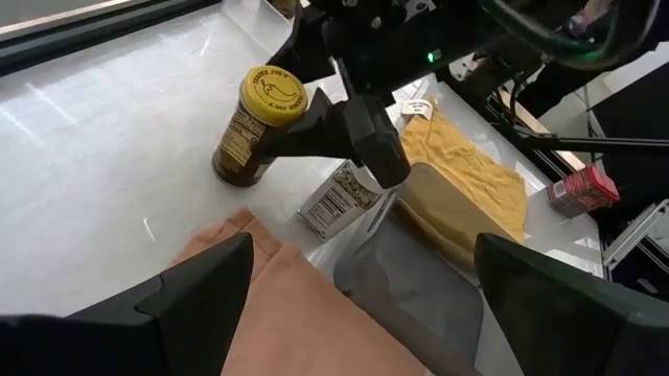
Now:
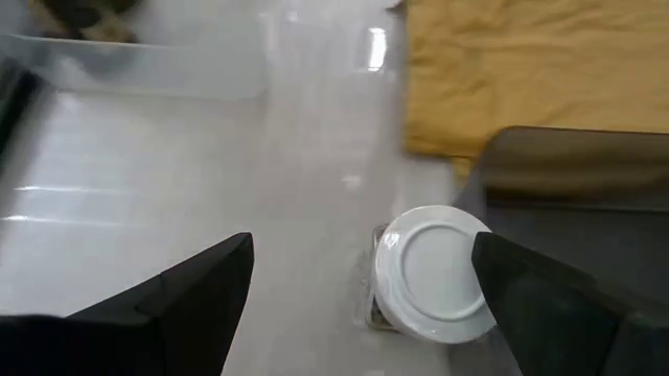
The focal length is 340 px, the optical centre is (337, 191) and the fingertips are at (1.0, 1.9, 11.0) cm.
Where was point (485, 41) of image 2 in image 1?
[437, 159]
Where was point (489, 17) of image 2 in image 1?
[445, 152]
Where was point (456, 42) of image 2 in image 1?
[425, 148]
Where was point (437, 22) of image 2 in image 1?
[421, 133]
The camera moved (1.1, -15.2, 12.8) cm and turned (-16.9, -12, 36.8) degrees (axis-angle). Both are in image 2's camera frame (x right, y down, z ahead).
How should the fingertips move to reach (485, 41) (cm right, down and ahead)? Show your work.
Match in image 1: (437, 159)
Lens distortion: small
With the camera's turn undone = (437, 159) rotated by (16.9, 12, -36.8) degrees = (448, -40)
Disparity in y = -40 − 41 = -81 px
Pixels from centre = -40 − 191 = -231 px
Depth = (focal length × move down − pixels from centre × move ahead) ÷ disparity = (340 × (-15.2) − (-231) × 12.8) ÷ (-81) = (-5168 − (-2956.8)) ÷ (-81) = -2211.2 ÷ (-81) = 27.3 cm
Right of the camera ≈ 12.1 cm
Down from the camera ≈ -12.2 cm
From the fingertips = (right, down, depth) − fingertips = (12.1, -12.2, 27.3) − (1.0, 1.9, 11.0) = (11.1, -14.1, 16.3) cm
Between the fingers? no
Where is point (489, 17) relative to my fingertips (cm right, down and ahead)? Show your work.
Match in image 1: (445, 152)
Lens distortion: small
With the camera's turn undone = (445, 152) rotated by (16.9, 12, -36.8) degrees = (452, -55)
Disparity in y = -55 − 17 = -72 px
Pixels from centre = -55 − 191 = -246 px
Depth = (focal length × move down − pixels from centre × move ahead) ÷ disparity = (340 × (-15.2) − (-246) × 12.8) ÷ (-72) = (-5168 − (-3148.8)) ÷ (-72) = -2019.2 ÷ (-72) = 28.0 cm
Right of the camera ≈ 12.8 cm
Down from the camera ≈ -14.5 cm
From the fingertips = (right, down, depth) − fingertips = (12.8, -14.5, 28.0) − (1.0, 1.9, 11.0) = (11.8, -16.4, 17.0) cm
Between the fingers? no
